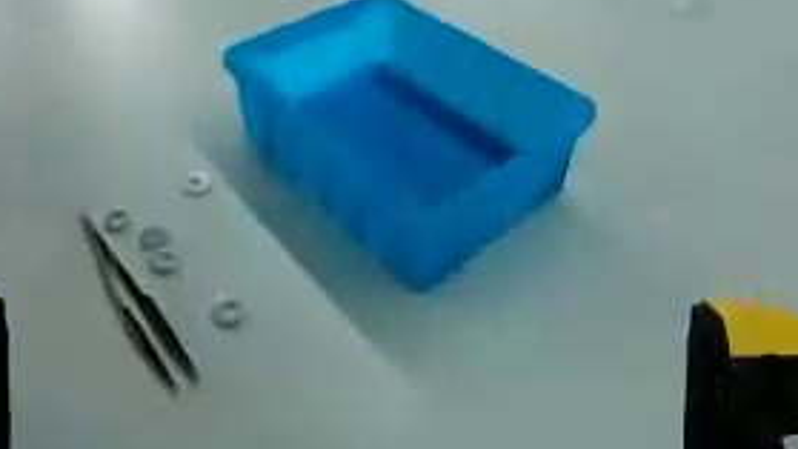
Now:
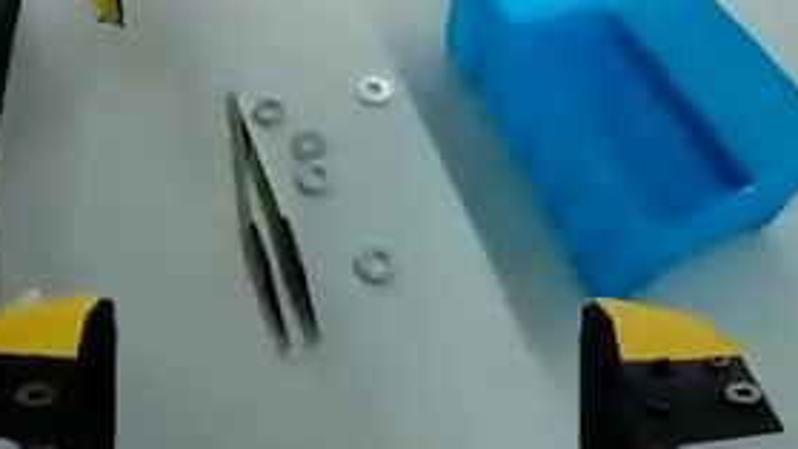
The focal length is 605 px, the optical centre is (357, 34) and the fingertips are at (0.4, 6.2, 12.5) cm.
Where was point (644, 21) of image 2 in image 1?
[410, 63]
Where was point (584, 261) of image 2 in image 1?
[395, 266]
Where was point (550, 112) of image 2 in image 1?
[338, 159]
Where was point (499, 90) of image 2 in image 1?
[291, 154]
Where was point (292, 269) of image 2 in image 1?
[164, 332]
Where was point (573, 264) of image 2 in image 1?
[388, 272]
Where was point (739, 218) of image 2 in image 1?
[526, 192]
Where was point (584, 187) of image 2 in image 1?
[377, 208]
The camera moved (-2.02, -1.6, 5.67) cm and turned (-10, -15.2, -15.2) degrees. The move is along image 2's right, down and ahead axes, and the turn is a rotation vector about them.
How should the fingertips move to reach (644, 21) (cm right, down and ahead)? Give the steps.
Same point in image 1: (410, 63)
Lens distortion: too large to triangulate
Depth ≈ 29.7 cm
Right of the camera ≈ 15.3 cm
Down from the camera ≈ -0.7 cm
From the fingertips = (right, down, depth) - fingertips = (15.3, -0.7, 29.7) - (0.4, 6.2, 12.5) = (14.9, -6.9, 17.2) cm
Between the fingers? no
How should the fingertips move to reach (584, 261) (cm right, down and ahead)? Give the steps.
Same point in image 1: (395, 266)
Lens distortion: too large to triangulate
Depth ≈ 19.7 cm
Right of the camera ≈ 8.2 cm
Down from the camera ≈ 8.2 cm
From the fingertips = (right, down, depth) - fingertips = (8.2, 8.2, 19.7) - (0.4, 6.2, 12.5) = (7.8, 2.0, 7.2) cm
Between the fingers? no
